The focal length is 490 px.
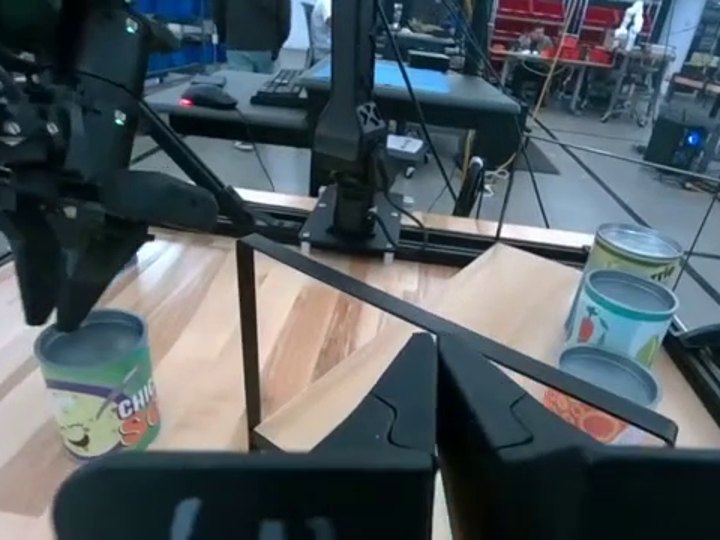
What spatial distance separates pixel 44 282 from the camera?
0.311 metres

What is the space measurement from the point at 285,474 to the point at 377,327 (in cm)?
48.8

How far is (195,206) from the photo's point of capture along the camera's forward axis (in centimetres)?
28.7

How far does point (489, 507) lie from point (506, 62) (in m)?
4.912

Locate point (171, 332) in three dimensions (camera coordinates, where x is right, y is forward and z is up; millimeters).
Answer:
(-186, 487, -62)

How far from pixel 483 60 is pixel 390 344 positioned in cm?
117.0

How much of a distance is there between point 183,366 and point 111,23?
277 mm

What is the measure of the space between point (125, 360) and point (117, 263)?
0.062 m

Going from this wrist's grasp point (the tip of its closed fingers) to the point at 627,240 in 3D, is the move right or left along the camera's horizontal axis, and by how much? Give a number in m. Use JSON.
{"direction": "right", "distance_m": 0.210}

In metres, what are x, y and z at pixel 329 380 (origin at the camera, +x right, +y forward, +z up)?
(-0.023, 0.375, -0.085)

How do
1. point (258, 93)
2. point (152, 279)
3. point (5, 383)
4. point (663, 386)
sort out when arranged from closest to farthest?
point (5, 383), point (663, 386), point (152, 279), point (258, 93)

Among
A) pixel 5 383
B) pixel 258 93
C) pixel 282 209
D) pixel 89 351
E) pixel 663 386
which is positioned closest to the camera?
pixel 89 351

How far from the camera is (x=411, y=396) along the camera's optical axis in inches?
2.83

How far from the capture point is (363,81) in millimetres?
536

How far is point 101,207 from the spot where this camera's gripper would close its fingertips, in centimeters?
23.7

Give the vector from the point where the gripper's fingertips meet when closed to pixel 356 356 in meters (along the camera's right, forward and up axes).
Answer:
(-0.018, 0.295, -0.052)

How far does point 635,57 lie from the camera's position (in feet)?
13.532

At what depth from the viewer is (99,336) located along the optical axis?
12.93 inches

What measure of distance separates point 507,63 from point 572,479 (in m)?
4.939

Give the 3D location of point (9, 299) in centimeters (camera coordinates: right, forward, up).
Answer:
(-36.0, 51.1, -3.0)

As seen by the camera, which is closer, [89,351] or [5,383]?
[89,351]

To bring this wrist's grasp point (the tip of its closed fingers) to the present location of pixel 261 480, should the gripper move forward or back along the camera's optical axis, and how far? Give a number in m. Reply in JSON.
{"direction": "back", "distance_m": 0.074}

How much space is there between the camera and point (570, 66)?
4.306 m

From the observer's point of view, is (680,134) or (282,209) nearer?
(282,209)

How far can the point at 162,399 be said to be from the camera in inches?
15.97

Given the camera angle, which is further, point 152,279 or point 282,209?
point 282,209

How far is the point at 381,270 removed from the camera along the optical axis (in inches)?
24.72
